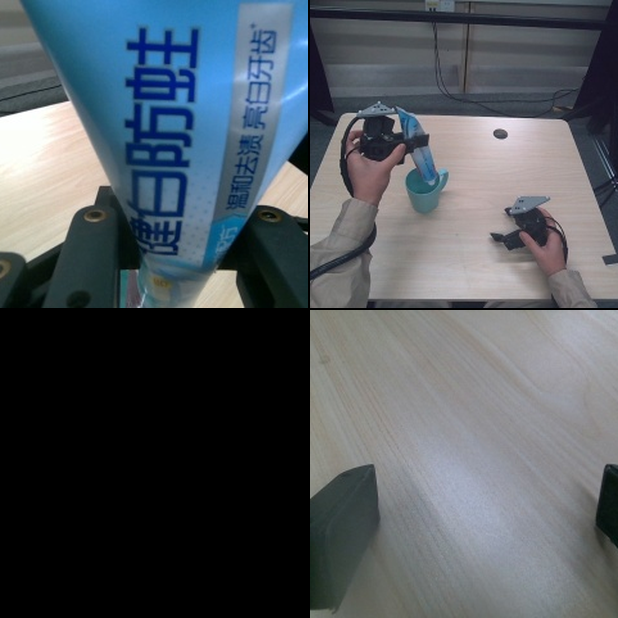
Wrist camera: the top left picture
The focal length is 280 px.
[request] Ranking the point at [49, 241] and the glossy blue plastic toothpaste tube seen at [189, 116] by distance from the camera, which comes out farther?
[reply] That's the point at [49, 241].
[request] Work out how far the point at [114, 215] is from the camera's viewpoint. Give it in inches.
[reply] 3 inches.
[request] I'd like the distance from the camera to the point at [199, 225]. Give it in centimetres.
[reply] The point at [199, 225] sits about 6 centimetres away.
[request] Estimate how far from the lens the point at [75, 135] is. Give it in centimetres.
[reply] The depth is 45 centimetres.
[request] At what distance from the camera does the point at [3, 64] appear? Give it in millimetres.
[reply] Looks like 1562 millimetres.
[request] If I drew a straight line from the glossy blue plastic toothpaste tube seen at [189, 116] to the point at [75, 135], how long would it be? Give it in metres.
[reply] It's about 0.42 metres.
